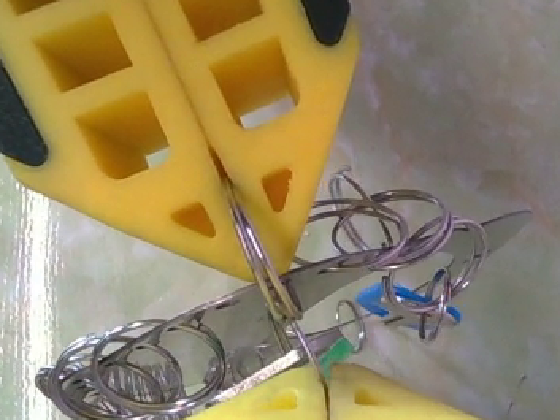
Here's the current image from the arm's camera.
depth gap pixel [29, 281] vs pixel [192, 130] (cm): 19.2
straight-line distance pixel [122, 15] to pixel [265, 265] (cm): 4.0
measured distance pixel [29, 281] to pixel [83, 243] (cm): 2.7
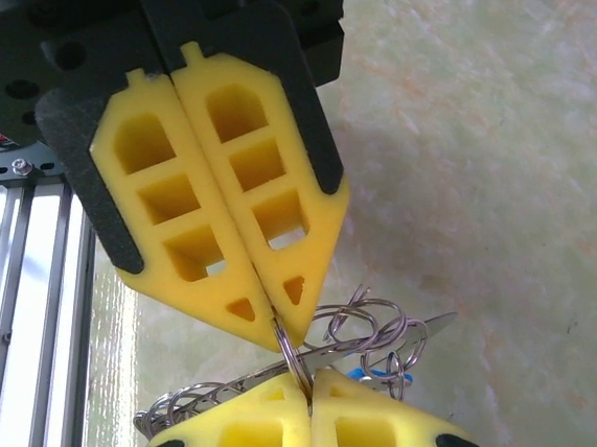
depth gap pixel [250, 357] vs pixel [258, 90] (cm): 18.6
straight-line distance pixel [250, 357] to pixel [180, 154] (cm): 21.3
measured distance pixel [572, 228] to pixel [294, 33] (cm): 33.3
